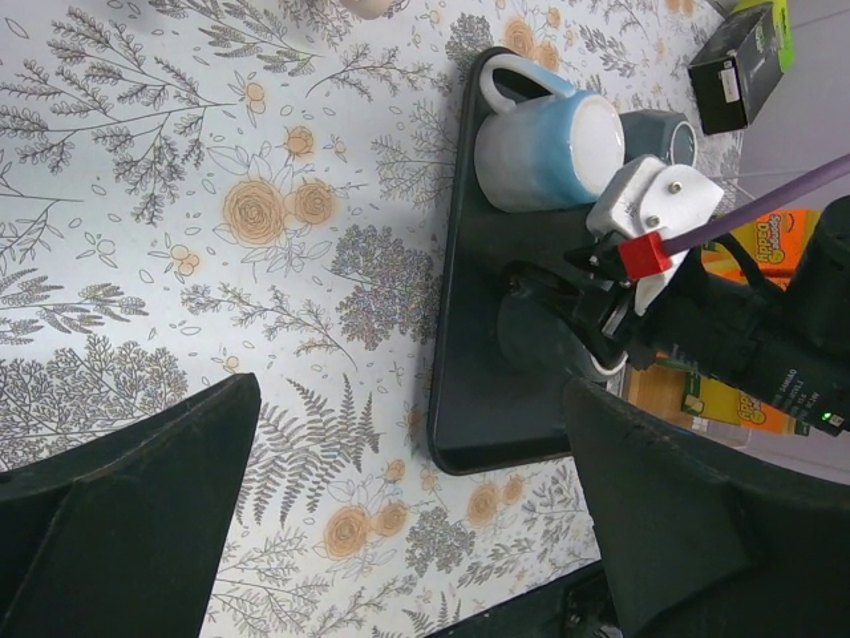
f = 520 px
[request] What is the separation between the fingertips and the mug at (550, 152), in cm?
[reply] approx 28.0 cm
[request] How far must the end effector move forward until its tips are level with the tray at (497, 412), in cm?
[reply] 16.1 cm or so.
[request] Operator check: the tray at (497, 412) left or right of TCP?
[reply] From what I can see, right.
